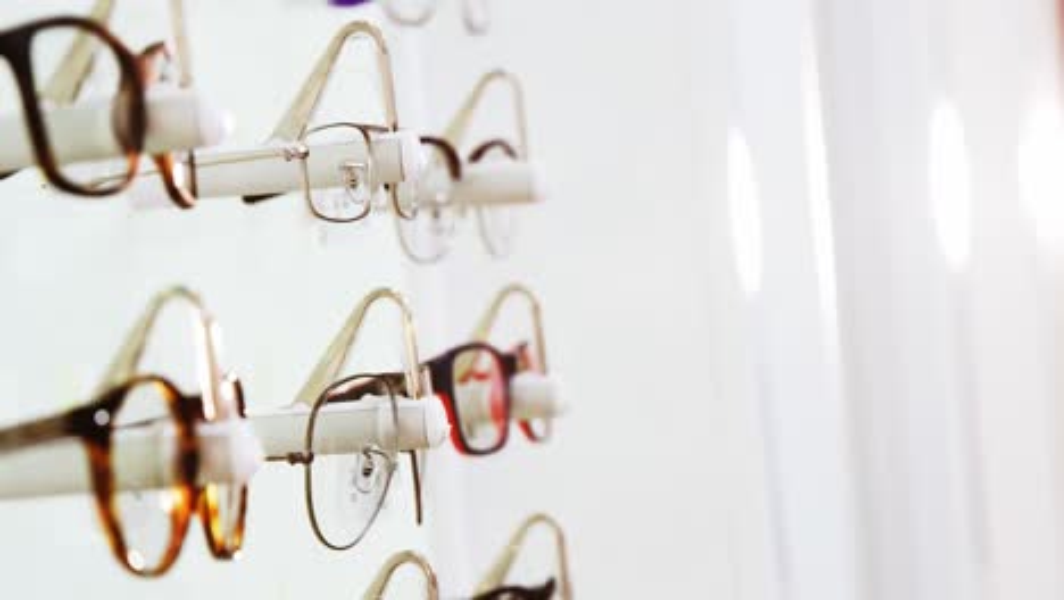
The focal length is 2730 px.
The length of the round lens located at 151,476 is what? Answer: 4.5 centimeters
i need the depth for the round lens located at 151,476 Answer: 64.9 centimeters
